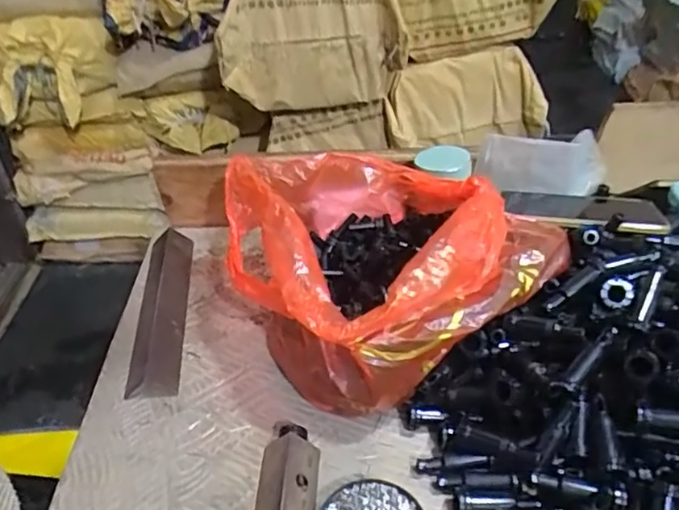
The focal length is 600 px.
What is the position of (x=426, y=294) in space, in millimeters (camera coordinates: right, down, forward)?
(70, 31, 479)

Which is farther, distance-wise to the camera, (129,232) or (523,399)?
(129,232)

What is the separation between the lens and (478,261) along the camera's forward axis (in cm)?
52.3

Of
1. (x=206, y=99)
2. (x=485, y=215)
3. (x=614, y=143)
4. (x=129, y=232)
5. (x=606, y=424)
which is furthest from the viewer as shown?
(x=129, y=232)

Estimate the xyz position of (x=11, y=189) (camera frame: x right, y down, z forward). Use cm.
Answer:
(-116.7, -23.4, 212.6)

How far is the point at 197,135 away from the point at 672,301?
178.4 cm

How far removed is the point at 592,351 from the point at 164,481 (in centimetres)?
37.1

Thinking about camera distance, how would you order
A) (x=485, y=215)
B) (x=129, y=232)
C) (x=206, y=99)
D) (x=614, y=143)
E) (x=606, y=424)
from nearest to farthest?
(x=606, y=424) → (x=485, y=215) → (x=614, y=143) → (x=206, y=99) → (x=129, y=232)

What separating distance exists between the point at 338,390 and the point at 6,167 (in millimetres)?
1992

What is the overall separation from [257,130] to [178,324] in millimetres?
1398

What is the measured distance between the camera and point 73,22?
1868 mm

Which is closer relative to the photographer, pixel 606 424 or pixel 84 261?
pixel 606 424

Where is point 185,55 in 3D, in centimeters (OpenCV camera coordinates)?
(-49.6, -64.0, 191.5)

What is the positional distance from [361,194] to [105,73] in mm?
1554

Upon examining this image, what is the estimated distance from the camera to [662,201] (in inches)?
25.72

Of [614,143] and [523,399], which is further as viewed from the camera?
[614,143]

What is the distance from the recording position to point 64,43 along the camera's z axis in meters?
1.850

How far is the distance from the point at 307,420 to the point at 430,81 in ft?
4.810

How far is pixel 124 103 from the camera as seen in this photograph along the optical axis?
2.019 metres

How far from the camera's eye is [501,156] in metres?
0.688

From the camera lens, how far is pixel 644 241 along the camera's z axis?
1.933ft

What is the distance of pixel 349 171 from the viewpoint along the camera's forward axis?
0.679 m

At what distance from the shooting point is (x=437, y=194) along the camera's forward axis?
64.4 centimetres
